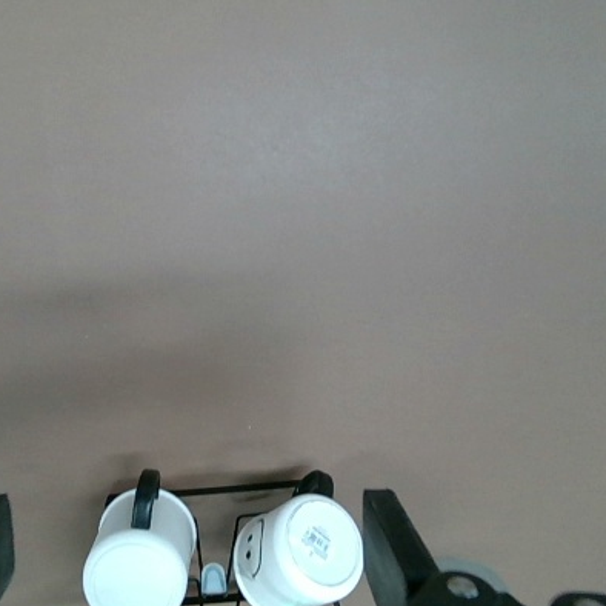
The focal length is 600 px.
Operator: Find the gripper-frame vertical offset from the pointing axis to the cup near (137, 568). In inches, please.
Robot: Down by 8.2 in
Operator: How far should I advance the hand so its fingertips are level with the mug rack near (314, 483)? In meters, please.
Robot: 0.385 m
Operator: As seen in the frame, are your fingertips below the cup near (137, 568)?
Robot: No
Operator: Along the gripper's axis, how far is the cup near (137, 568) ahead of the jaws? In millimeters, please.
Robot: 301 mm
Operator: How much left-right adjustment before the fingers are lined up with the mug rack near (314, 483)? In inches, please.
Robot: Right by 3.8 in
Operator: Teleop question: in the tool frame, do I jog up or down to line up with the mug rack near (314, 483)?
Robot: Down
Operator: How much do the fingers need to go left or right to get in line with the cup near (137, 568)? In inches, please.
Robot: Left by 2.4 in
